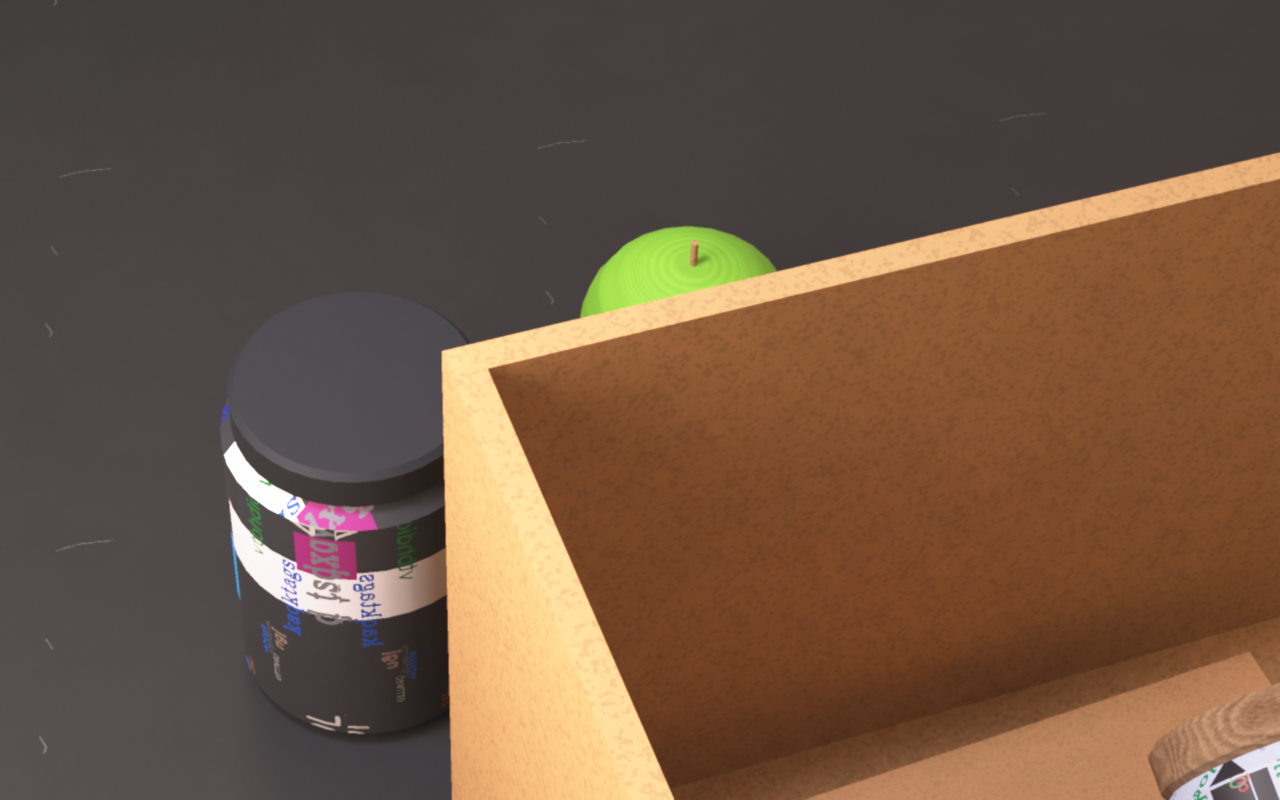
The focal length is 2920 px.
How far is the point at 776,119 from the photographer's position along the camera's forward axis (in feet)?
3.700

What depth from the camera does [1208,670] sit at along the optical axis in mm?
927

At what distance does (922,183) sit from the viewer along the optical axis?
110.7 cm

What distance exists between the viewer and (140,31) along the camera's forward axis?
1148 mm

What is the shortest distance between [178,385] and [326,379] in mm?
181

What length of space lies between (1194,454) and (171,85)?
448 millimetres

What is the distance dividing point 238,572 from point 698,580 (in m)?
0.154

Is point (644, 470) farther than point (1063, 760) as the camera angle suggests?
No

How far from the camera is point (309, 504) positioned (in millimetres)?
848

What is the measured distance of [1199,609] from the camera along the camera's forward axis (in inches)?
37.40

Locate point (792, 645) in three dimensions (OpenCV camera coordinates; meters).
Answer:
(0.046, 0.074, 0.882)

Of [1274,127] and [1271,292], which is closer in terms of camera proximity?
[1271,292]

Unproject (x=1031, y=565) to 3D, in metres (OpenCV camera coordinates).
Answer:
(0.120, 0.051, 0.896)

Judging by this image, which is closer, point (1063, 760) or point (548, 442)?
point (548, 442)

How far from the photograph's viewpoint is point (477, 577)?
0.770 m

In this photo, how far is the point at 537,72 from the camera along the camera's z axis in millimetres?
1141

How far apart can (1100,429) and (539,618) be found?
22.3 cm
